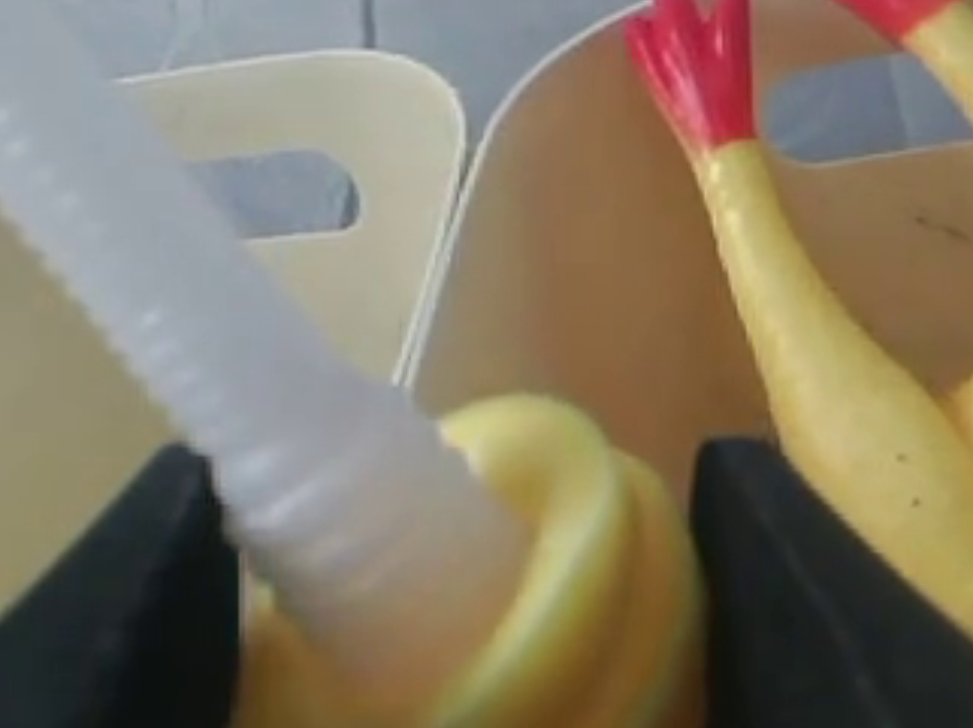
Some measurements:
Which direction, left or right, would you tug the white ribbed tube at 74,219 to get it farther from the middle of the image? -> left
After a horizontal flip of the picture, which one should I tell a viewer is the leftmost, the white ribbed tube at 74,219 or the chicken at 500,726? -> the chicken
